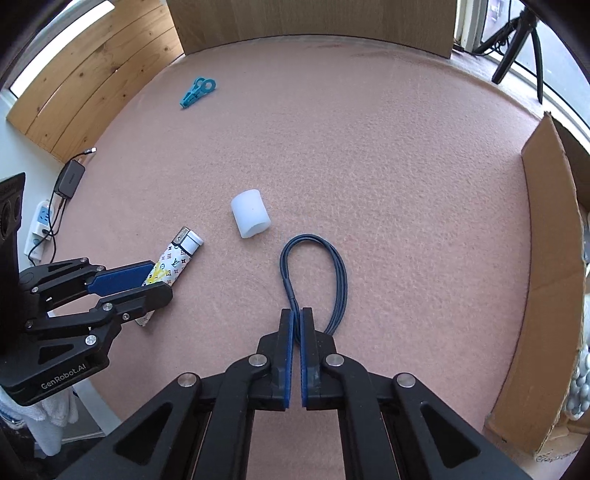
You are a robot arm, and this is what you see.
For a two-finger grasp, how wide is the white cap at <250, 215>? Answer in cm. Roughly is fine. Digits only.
2
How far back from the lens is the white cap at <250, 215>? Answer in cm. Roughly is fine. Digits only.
14
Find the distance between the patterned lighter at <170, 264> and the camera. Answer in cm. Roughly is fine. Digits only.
14
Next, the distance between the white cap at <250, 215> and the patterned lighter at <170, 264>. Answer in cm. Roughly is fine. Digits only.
7
